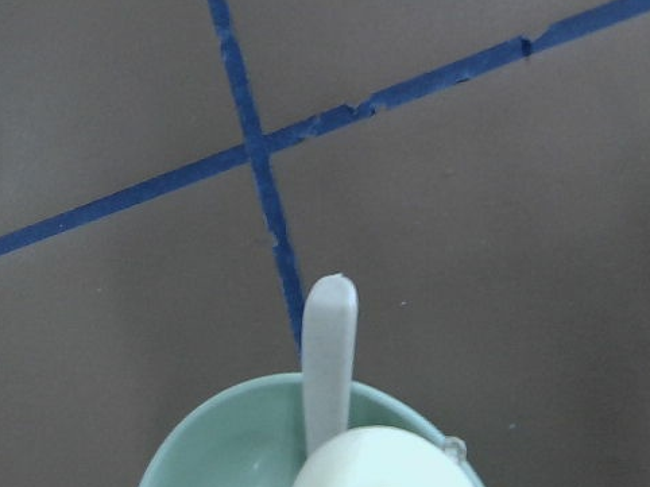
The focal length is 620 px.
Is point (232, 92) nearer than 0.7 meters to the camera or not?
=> Yes
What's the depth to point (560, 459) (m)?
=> Somewhere near 0.236 meters.
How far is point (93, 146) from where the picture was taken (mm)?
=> 323 millimeters, roughly.
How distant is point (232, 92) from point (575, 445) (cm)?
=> Somewhere around 21.4 centimeters.
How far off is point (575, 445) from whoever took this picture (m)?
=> Depth: 0.234 meters.
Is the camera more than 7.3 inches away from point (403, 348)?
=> Yes
